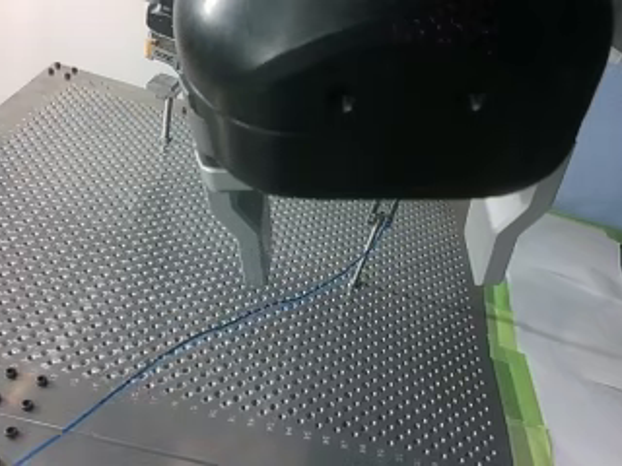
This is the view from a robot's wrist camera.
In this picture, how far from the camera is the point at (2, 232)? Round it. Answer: 29 in.
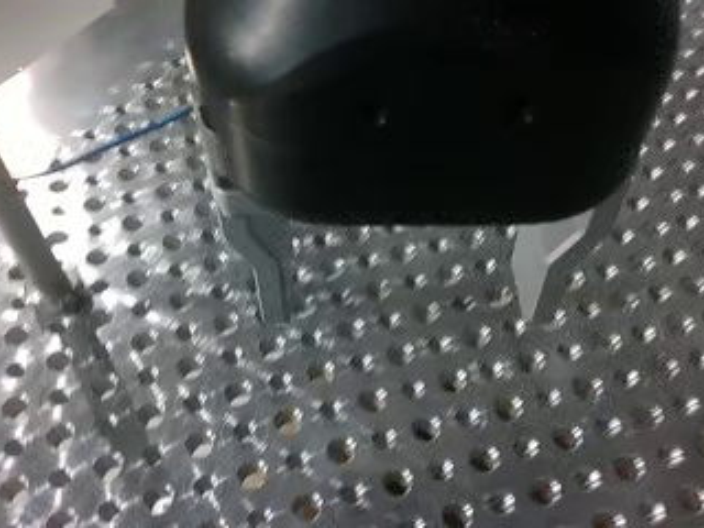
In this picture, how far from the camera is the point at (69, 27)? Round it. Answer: 14 in.
